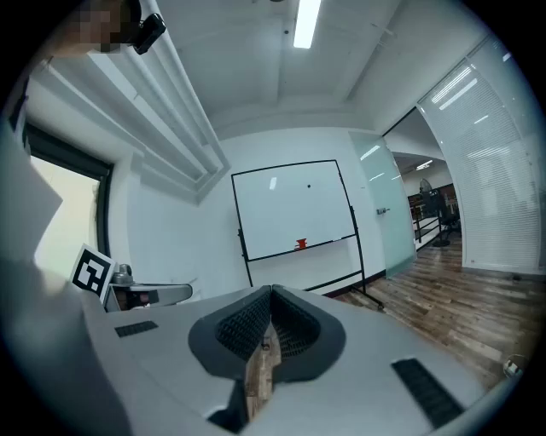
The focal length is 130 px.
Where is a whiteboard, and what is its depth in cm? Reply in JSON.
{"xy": [285, 204], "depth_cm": 127.5}
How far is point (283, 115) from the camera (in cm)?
191.4
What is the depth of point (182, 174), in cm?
130.8
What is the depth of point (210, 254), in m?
1.501
